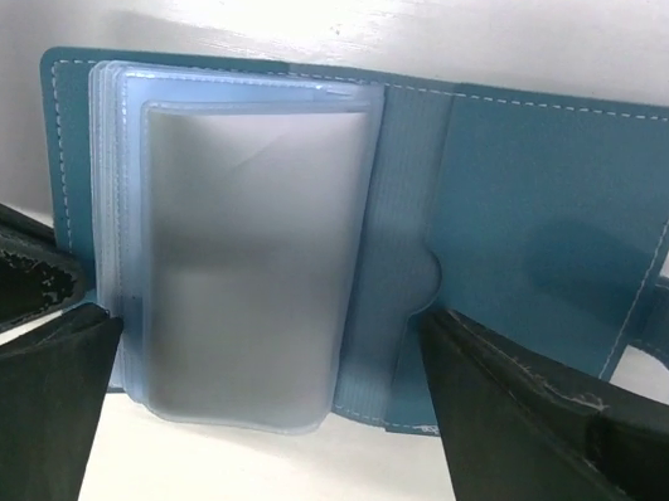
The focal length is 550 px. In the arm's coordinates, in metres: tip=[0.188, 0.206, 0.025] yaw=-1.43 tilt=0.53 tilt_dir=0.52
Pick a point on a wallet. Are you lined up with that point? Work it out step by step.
Wallet: pixel (529, 189)
Going straight down, the gripper lands at: (266, 317)
Offset right in the picture ≈ 0.063 m
Offset up in the picture ≈ 0.039 m
Picture right, in the arm's axes = (cos(yaw), sin(yaw)) = (cos(-1.43), sin(-1.43)) = (0.140, -0.990)
Picture up, in the arm's axes = (-sin(yaw), cos(yaw)) = (0.990, 0.140)
Move = offset right · picture right + offset up · picture up = 0.063 · (0.140, -0.990) + 0.039 · (0.990, 0.140) = (0.047, -0.057) m
Goal = tip + move = (0.188, 0.206) + (0.047, -0.057) = (0.235, 0.149) m
Length of the move = √(0.047² + (-0.057)²) = 0.074 m
Lined up (within 0.02 m)? 0.074 ≥ 0.02, so no
